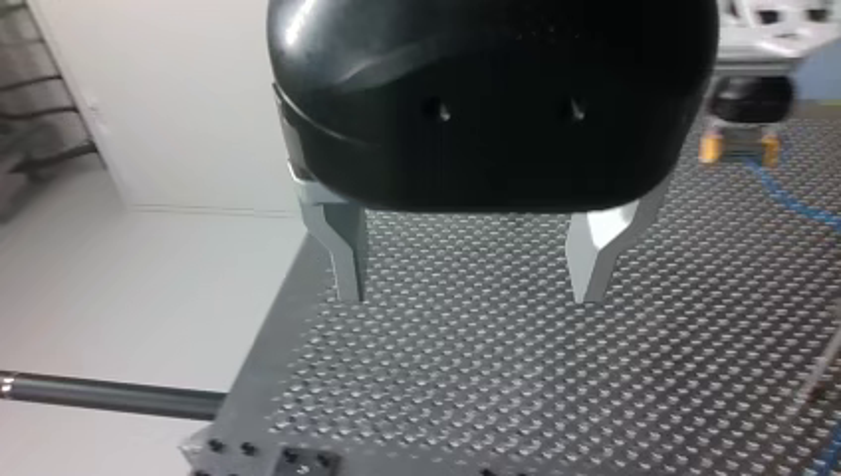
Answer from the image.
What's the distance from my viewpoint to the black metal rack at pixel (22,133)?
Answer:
Roughly 215 cm
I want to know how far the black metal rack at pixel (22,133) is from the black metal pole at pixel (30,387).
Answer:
Roughly 191 cm
